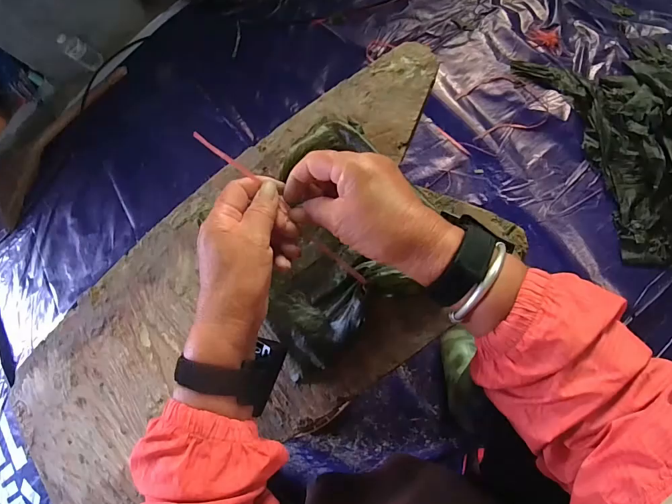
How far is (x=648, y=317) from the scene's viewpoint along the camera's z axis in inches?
26.31

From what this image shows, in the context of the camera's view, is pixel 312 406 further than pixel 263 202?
Yes

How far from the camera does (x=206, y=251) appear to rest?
0.29 meters

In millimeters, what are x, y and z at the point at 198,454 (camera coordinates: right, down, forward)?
(-93, 139, 248)

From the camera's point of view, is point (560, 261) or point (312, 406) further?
point (560, 261)

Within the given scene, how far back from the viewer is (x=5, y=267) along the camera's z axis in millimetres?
1080

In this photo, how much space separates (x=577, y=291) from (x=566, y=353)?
48 millimetres

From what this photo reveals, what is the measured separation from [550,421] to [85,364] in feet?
1.71

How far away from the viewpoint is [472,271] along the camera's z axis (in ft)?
0.84

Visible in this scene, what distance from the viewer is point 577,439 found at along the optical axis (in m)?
0.24

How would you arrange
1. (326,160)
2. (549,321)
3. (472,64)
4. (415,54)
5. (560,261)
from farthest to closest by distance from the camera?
(472,64)
(560,261)
(415,54)
(326,160)
(549,321)

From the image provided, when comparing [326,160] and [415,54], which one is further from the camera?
[415,54]

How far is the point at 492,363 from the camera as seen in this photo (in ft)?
0.91

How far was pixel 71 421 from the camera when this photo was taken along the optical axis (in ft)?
1.42

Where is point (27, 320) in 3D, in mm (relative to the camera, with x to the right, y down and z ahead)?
(-943, 190, 991)

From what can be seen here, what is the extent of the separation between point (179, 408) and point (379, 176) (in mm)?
215

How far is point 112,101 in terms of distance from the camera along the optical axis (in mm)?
1080

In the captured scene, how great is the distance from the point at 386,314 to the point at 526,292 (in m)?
0.16

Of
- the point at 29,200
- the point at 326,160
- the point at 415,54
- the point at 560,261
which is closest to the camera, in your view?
the point at 326,160

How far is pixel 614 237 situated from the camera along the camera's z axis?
71.5cm

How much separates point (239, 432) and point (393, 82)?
0.41m

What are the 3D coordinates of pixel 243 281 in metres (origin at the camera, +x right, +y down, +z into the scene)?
(-0.065, 0.020, 0.285)

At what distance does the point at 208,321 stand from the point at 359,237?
121mm
